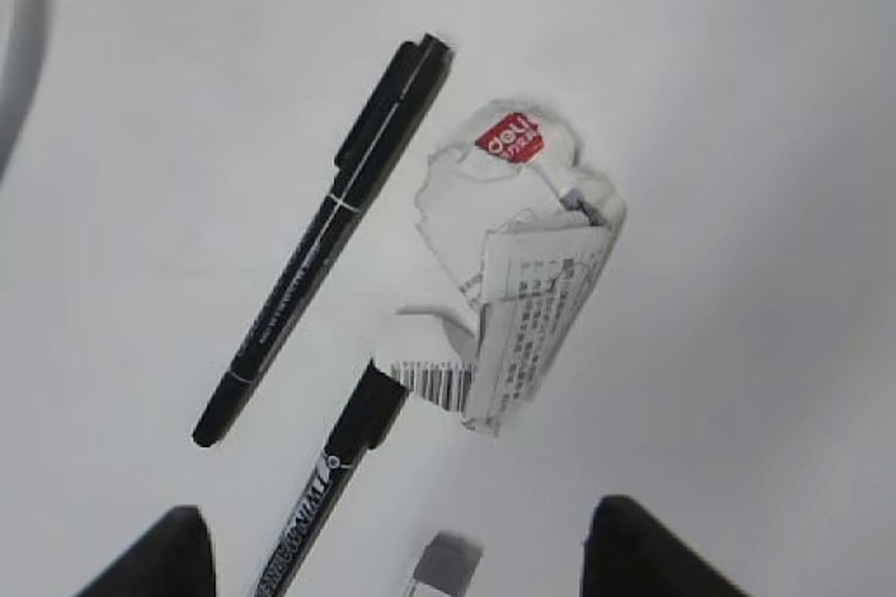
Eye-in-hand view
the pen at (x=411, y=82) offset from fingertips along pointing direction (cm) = 14.1
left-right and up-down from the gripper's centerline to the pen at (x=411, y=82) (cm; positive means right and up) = [0.6, 5.2]
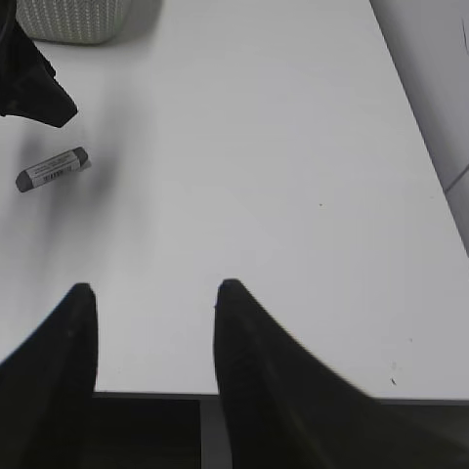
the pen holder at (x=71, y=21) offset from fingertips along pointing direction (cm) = 42.3
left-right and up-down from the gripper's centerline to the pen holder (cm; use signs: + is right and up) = [-8.0, 5.1]
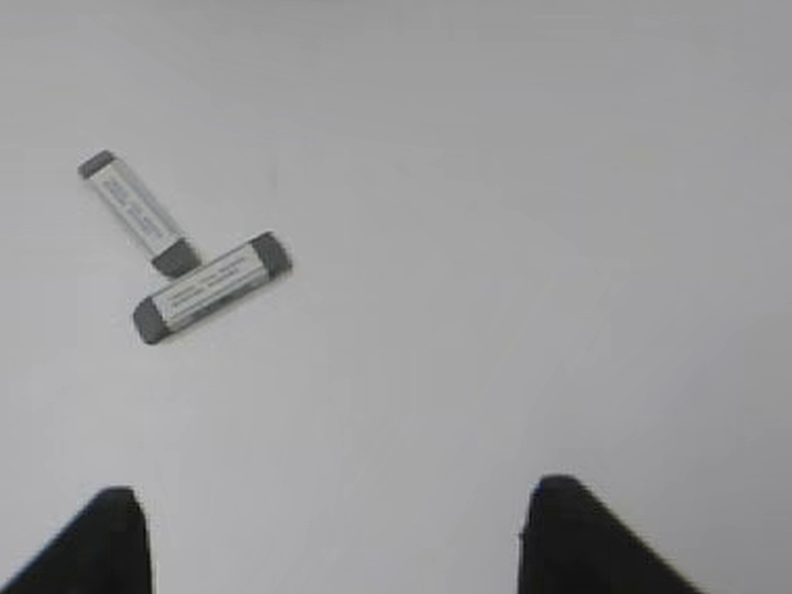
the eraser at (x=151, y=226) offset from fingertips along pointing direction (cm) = 28.8
